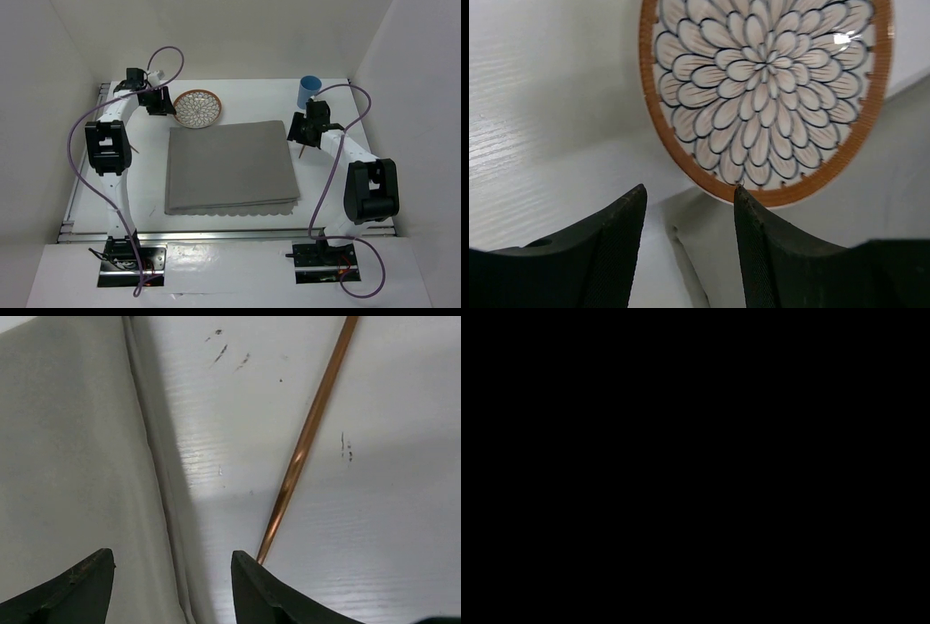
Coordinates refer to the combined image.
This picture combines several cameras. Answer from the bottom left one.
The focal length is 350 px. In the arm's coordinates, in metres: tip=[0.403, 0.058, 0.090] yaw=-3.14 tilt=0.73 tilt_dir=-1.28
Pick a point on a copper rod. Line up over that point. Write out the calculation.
Copper rod: pixel (306, 444)
Where the gripper would land: (205, 522)
Offset right in the image ≈ 0.057 m
Offset up in the image ≈ 0.048 m
Image right, in the arm's axes = (cos(yaw), sin(yaw)) = (cos(-3.14), sin(-3.14)) = (-1.000, -0.002)
Image up, in the arm's axes = (-sin(yaw), cos(yaw)) = (0.002, -1.000)
Move = offset right · image right + offset up · image up = 0.057 · (-1.000, -0.002) + 0.048 · (0.002, -1.000) = (-0.057, -0.048) m
Target = tip + move = (0.403, 0.058) + (-0.057, -0.048) = (0.346, 0.010) m
Distance to move = √((-0.057)² + (-0.048)²) = 0.075 m
Lined up before moving (within 0.02 m)? 0.075 ≥ 0.02, so no
